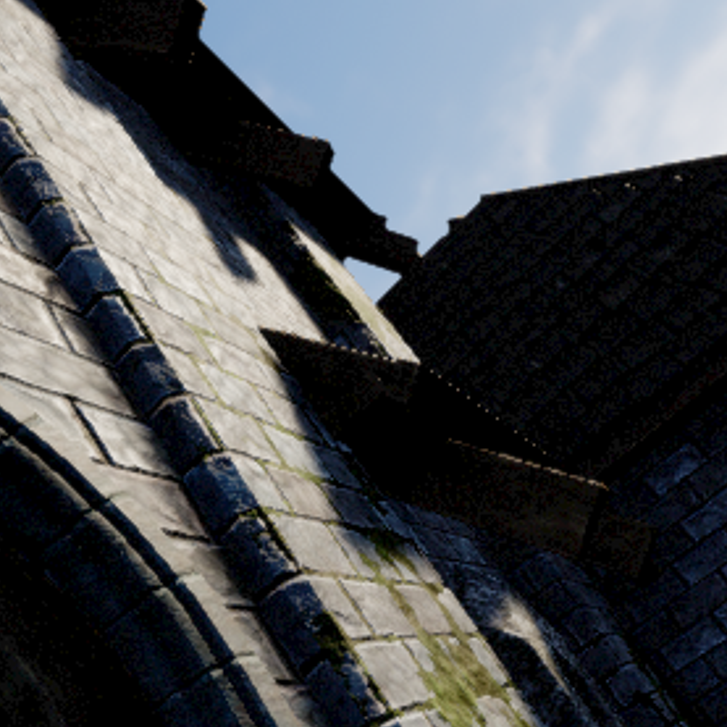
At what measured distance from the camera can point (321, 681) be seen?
65.9 inches

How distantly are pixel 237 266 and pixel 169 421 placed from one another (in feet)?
8.99

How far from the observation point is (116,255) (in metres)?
2.45

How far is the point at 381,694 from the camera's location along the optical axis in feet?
5.46

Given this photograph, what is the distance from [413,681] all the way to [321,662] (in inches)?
11.0

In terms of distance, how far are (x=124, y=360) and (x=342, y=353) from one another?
941 mm

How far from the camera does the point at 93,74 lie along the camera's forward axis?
17.6 ft

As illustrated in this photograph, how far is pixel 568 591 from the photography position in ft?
14.3

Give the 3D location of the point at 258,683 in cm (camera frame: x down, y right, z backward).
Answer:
(52, -17, -129)

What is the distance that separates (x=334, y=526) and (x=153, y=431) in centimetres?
53

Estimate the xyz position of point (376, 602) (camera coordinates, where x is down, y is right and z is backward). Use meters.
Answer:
(0.61, 0.03, -2.03)

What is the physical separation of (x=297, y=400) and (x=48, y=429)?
58.1 inches

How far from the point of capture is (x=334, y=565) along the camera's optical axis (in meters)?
2.00

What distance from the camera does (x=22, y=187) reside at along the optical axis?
2478 millimetres

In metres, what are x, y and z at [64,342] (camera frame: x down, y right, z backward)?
(-0.03, -0.71, -2.04)

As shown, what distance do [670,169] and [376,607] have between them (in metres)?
5.33

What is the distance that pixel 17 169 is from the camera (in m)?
2.51

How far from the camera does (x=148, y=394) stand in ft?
6.84
